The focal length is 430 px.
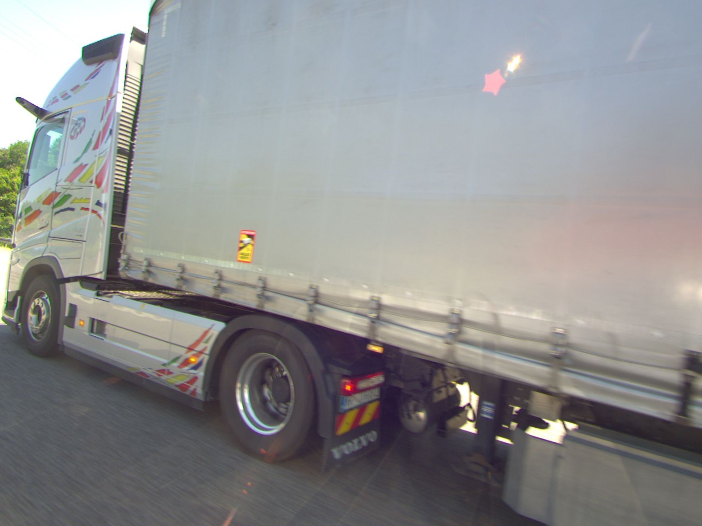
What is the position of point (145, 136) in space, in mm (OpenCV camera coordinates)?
(-2060, -1222, 4513)

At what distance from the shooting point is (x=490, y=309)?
7.36ft

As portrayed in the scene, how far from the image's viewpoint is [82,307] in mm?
4861

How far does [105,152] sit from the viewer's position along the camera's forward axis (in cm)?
489

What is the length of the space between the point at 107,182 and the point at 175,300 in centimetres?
145

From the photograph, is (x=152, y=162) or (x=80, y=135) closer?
(x=152, y=162)

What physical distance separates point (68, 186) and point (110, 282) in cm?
184

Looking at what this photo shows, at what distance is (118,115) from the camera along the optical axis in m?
4.93

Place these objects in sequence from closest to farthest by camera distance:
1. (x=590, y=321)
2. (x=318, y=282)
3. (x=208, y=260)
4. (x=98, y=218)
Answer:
(x=590, y=321) < (x=318, y=282) < (x=208, y=260) < (x=98, y=218)

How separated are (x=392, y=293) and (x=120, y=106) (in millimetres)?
3998

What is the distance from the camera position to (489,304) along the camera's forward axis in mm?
2262

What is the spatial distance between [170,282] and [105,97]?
218 cm

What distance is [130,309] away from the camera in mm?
4353

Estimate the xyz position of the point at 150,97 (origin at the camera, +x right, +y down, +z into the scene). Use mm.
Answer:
(-2030, -1618, 4557)

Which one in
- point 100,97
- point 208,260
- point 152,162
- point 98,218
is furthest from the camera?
point 100,97

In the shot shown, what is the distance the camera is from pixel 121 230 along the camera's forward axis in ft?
15.0

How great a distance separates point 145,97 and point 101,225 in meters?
1.37

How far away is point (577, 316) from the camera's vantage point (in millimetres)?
2059

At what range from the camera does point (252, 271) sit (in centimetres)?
342

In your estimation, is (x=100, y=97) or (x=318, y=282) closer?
(x=318, y=282)

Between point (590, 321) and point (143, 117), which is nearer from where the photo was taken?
point (590, 321)

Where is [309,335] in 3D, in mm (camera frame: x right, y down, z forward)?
(-356, 598, 3730)

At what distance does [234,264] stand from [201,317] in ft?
2.65
